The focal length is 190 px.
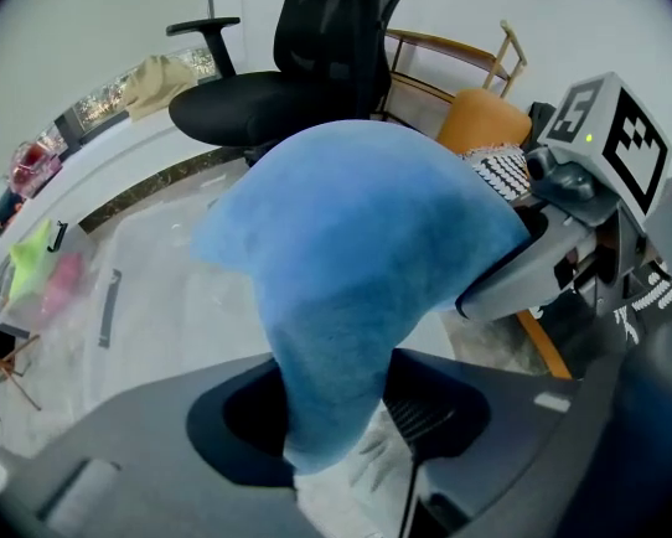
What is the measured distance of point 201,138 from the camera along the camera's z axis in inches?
12.64

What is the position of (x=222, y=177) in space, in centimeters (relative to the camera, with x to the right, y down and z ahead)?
(-60.5, -48.1, 84.7)

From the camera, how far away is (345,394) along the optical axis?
0.07 metres

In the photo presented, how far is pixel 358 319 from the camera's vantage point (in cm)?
7.1

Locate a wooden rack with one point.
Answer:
(464, 63)

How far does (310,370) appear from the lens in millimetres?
67

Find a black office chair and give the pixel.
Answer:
(315, 57)

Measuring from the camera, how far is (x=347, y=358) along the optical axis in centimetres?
6.9

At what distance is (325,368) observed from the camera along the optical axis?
0.222 ft

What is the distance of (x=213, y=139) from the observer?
1.047 ft

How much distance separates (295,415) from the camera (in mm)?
67

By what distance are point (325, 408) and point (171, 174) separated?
127.1 centimetres

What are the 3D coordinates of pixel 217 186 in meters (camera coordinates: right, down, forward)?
(-0.606, -0.418, 0.817)

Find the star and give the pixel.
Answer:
[363,268]
